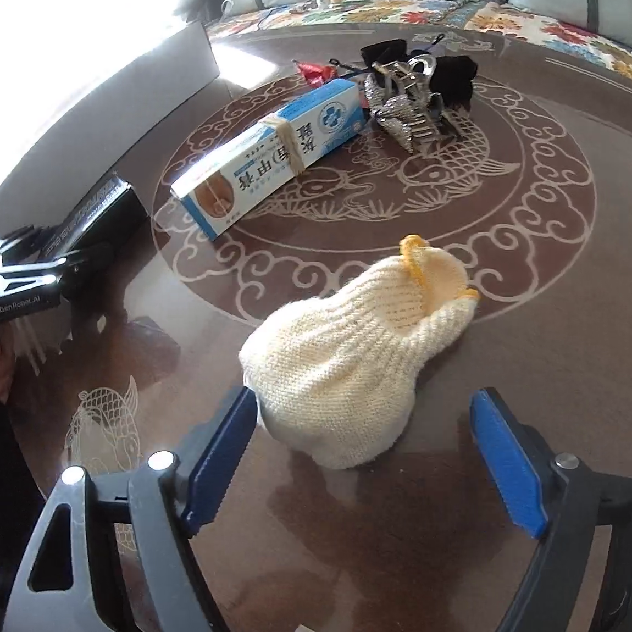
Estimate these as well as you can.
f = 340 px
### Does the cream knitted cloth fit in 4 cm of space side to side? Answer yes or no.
No.

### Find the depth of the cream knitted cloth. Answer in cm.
Approx. 11.2 cm.

